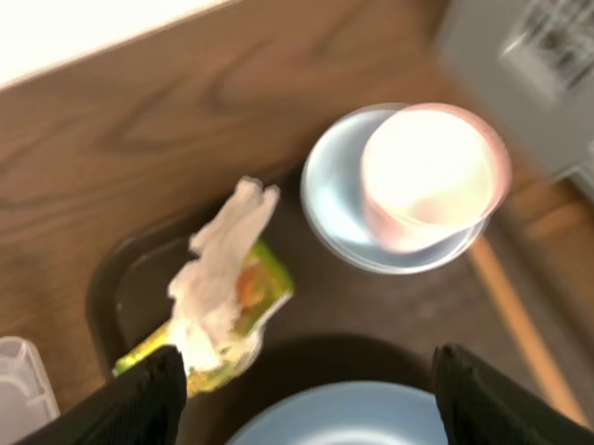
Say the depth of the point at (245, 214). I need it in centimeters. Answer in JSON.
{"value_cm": 25.6}

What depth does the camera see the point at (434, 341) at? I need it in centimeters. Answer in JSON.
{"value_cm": 27.3}

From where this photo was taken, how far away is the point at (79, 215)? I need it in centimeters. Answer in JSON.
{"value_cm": 31.8}

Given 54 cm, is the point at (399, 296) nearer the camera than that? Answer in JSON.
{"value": true}

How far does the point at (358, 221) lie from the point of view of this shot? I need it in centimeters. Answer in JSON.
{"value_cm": 30.0}

